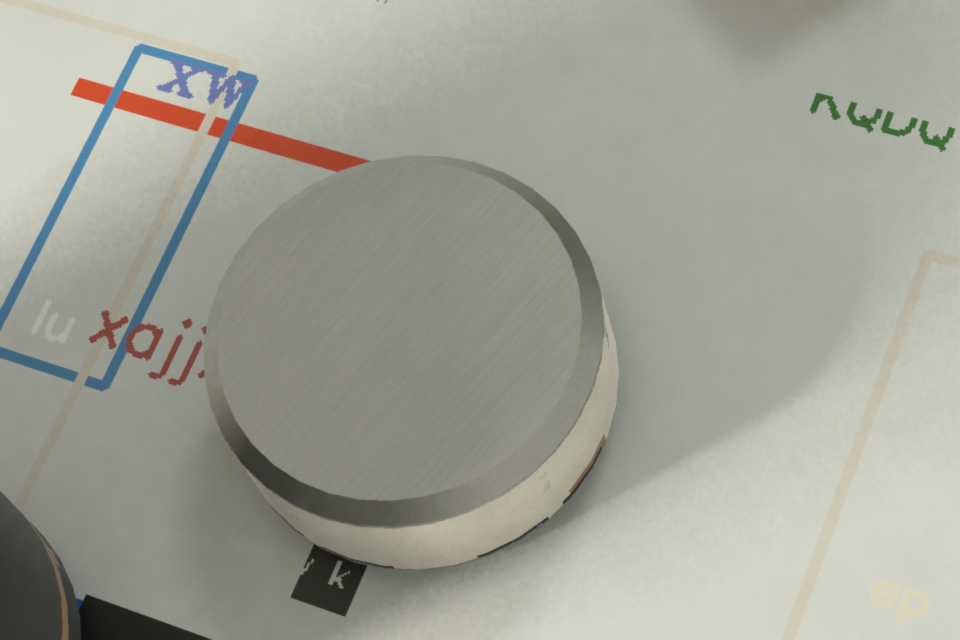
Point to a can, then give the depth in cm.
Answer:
(413, 362), 49.6 cm

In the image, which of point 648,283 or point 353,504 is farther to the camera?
point 648,283

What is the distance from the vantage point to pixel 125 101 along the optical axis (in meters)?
0.577

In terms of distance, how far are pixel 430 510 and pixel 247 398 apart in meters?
0.046

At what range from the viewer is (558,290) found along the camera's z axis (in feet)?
1.630

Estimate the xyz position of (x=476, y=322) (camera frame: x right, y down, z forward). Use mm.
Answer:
(-1, 1, 497)

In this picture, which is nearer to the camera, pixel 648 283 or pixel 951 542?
pixel 951 542

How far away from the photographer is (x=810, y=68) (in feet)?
1.802

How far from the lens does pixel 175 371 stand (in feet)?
1.784

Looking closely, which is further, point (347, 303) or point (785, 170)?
point (785, 170)

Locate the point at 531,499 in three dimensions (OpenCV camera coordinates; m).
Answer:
(0.011, 0.037, 0.495)

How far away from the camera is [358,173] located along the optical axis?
0.517 m

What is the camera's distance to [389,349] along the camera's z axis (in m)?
0.498

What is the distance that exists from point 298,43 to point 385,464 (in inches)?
5.20

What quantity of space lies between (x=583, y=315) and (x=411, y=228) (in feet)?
0.140

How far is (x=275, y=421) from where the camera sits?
0.495m

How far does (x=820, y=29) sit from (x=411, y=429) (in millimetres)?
143

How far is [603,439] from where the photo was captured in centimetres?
51.2
